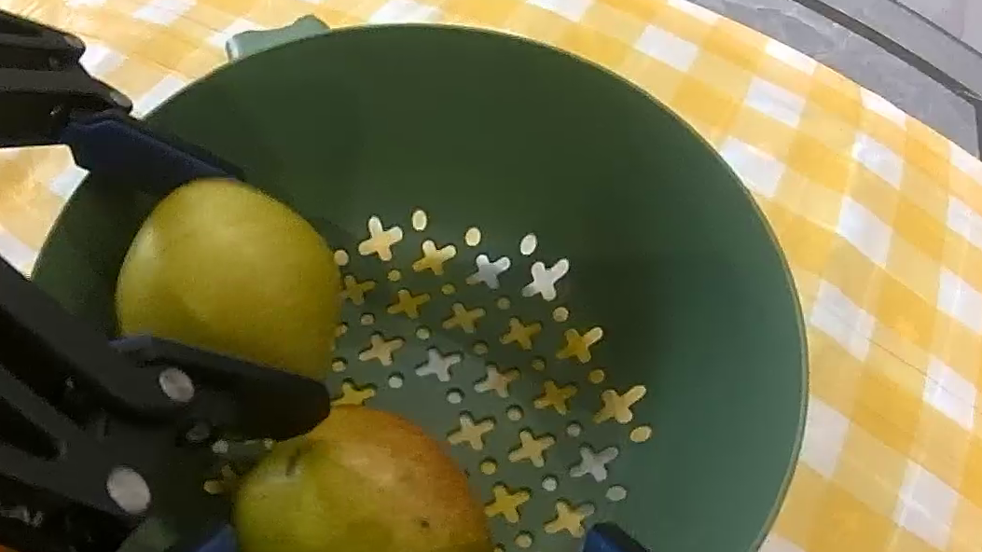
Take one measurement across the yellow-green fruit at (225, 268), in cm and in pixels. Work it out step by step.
Actual span ≈ 5.5 cm
Opposite edges: (130, 246), (339, 294)
Span in the image = √((339 − 130)² + (294 − 246)²) = 214 px
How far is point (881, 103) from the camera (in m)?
0.309
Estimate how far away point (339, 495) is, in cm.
16.0
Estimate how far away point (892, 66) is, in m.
0.963
